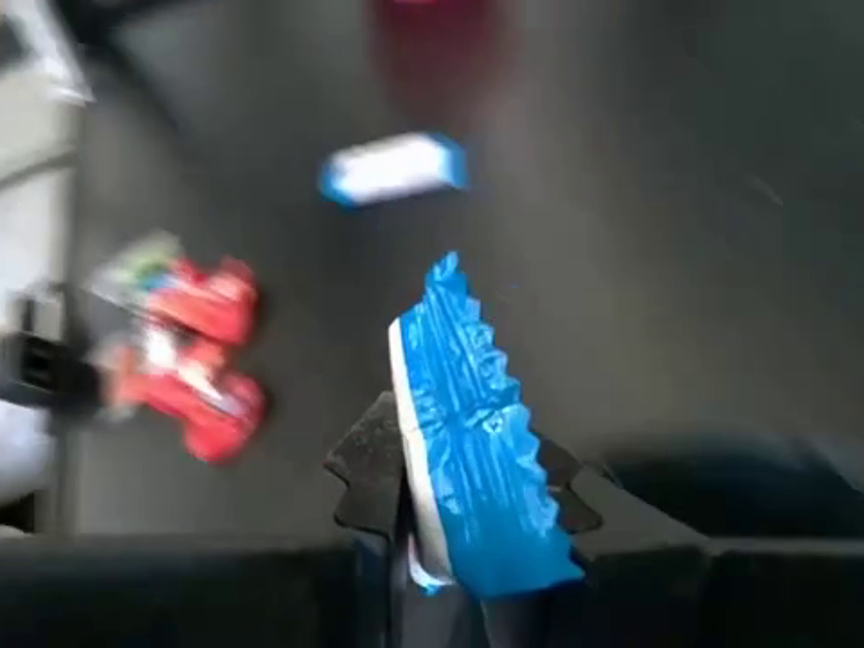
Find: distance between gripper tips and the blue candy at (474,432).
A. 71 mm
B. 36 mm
B. 36 mm
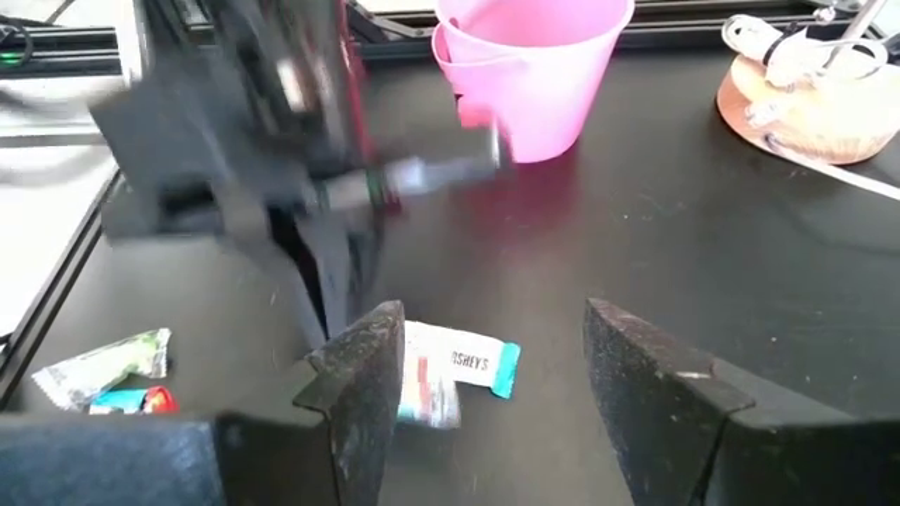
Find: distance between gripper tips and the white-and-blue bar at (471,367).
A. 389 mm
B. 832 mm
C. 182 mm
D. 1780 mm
C. 182 mm
